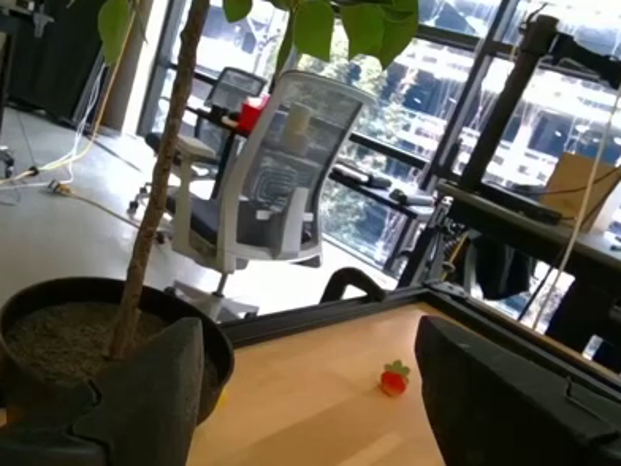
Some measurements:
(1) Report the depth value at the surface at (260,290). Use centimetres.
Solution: 244.5 centimetres
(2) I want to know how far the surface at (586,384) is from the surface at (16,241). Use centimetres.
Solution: 224.2 centimetres
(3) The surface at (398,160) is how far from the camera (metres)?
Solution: 3.653 metres
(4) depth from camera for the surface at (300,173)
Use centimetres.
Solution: 182.3 centimetres
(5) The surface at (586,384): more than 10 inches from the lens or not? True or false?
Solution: true
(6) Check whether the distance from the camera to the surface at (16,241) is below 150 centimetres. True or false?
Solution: false
